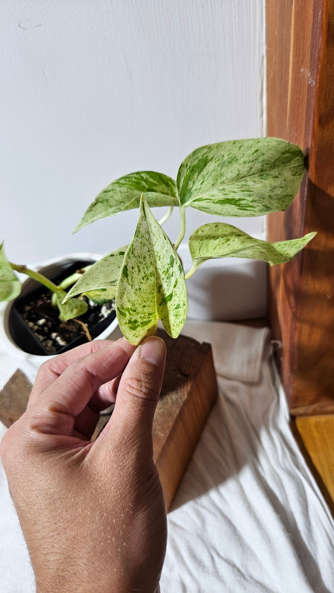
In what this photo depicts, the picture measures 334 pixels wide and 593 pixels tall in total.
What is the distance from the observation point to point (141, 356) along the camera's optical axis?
0.35m

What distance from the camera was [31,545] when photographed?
0.35 meters

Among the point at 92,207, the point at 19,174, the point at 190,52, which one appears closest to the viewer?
the point at 92,207

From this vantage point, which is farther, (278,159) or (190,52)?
(190,52)

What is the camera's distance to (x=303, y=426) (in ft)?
2.19

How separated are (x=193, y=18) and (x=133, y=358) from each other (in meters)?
0.43

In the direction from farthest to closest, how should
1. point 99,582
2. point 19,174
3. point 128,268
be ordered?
point 19,174 → point 99,582 → point 128,268

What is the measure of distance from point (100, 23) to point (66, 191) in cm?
26

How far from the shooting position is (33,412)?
0.37 meters

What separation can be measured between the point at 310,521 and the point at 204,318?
43 centimetres

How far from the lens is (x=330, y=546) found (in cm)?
54

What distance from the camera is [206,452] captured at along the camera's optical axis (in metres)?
0.66

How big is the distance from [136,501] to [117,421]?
0.24ft

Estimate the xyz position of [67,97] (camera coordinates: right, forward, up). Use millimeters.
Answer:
(-144, 569, 286)

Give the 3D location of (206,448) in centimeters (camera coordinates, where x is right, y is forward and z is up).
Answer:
(7, 66, -25)

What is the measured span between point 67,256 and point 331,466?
0.53m

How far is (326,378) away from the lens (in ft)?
1.96

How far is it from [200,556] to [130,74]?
678 millimetres

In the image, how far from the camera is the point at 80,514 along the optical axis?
1.08ft

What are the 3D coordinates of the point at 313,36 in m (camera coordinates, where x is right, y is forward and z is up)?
(0.12, 0.32, 0.21)

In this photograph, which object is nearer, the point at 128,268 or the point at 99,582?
the point at 128,268

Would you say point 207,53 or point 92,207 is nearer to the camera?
point 92,207

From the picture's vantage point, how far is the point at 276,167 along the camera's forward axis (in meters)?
0.37
